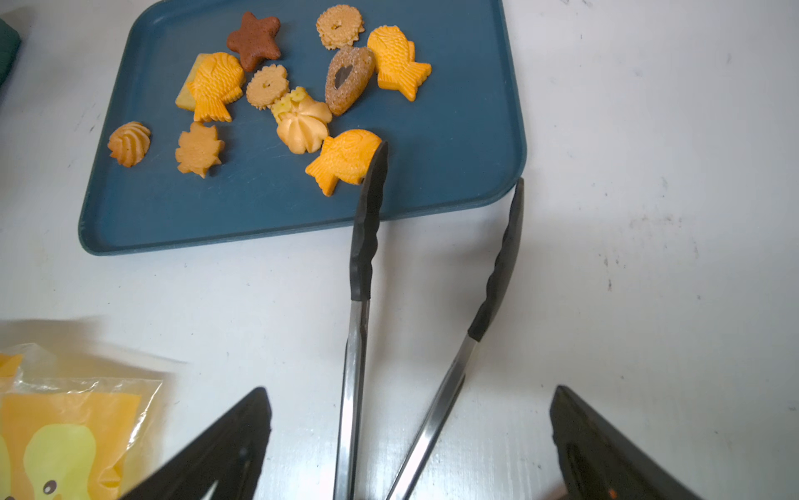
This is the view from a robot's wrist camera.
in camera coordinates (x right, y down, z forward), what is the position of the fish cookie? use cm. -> (-4.8, -6.0, 21.1)
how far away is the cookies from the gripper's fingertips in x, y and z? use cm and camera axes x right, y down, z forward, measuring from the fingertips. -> (-8.2, -13.8, 13.0)
